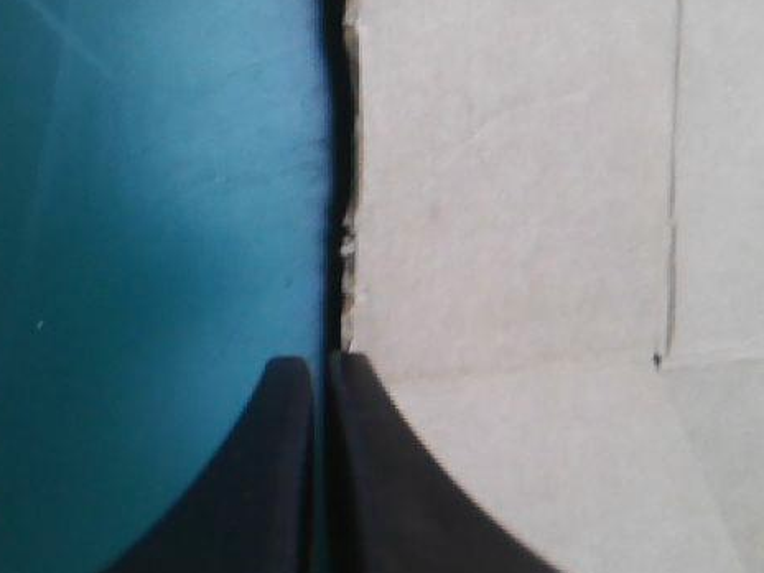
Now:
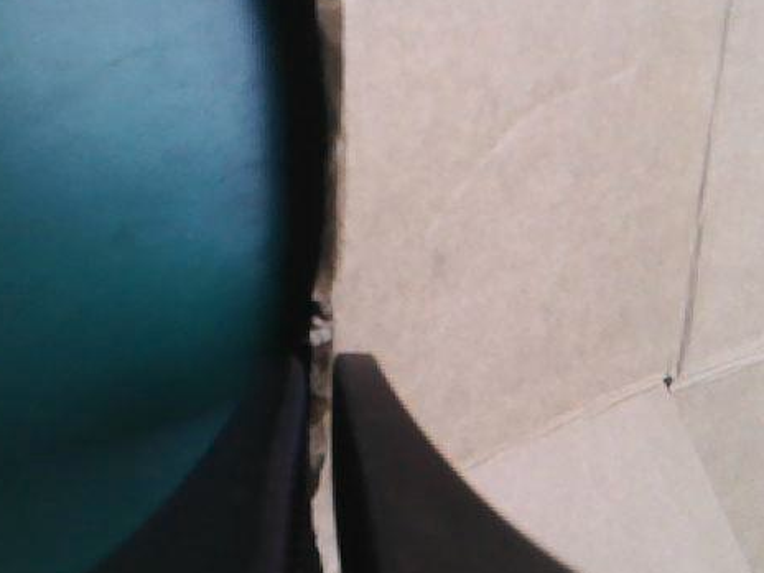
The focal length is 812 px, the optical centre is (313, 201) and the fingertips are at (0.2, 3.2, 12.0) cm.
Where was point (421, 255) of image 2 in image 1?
[420, 205]
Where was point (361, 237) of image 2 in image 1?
[374, 184]
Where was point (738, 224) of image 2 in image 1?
[713, 232]
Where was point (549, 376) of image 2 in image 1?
[533, 324]
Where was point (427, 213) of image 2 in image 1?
[423, 175]
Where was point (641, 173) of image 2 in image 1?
[604, 174]
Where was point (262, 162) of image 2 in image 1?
[320, 140]
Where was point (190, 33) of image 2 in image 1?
[278, 59]
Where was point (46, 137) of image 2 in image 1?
[190, 113]
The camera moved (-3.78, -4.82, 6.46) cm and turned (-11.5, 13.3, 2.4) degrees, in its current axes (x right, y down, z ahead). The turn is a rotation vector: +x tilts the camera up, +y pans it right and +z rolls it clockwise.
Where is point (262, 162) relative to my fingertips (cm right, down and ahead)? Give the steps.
Match in image 1: (320, 140)
Lens distortion: small
Without the rotation = (320, 140) rotated by (11.5, -13.3, -2.4) degrees = (118, -29)
Shift in y = -29 - 162 = -191 px
Pixels from centre = -29 - 201 = -230 px
Depth = (focal length × move down - pixels from centre × move ahead) / shift = (812 × (-4.82) - (-230) × 6.46) / (-191) = (-3913.84 - (-1485.8)) / (-191) = -2428.04 / (-191) = 12.7 cm
Right of the camera = (x - centre x) × depth / focal length = (262 - 313) × 12.7 / 812 = -0.8 cm
Down from the camera = (y - centre y) × depth / focal length = (162 - 201) × 12.7 / 812 = -0.6 cm
Offset = (right, down, depth) - fingertips = (-0.8, -0.6, 12.7) - (0.2, 3.2, 12.0) = (-1.0, -3.8, 0.7) cm
Is that point where the fingertips would close? no
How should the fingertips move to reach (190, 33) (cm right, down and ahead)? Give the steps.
Match in image 1: (278, 59)
Lens distortion: small
Without the rotation = (278, 59) rotated by (11.5, -13.3, -2.4) degrees = (65, -122)
Shift in y = -122 - 33 = -155 px
Pixels from centre = -122 - 201 = -323 px
Depth = (focal length × move down - pixels from centre × move ahead) / shift = (812 × (-4.82) - (-323) × 6.46) / (-155) = (-3913.84 - (-2086.58)) / (-155) = -1827.26 / (-155) = 11.8 cm
Right of the camera = (x - centre x) × depth / focal length = (190 - 313) × 11.8 / 812 = -1.8 cm
Down from the camera = (y - centre y) × depth / focal length = (33 - 201) × 11.8 / 812 = -2.4 cm
Offset = (right, down, depth) - fingertips = (-1.8, -2.4, 11.8) - (0.2, 3.2, 12.0) = (-2.0, -5.6, -0.2) cm
Is that point where the fingertips would close? no
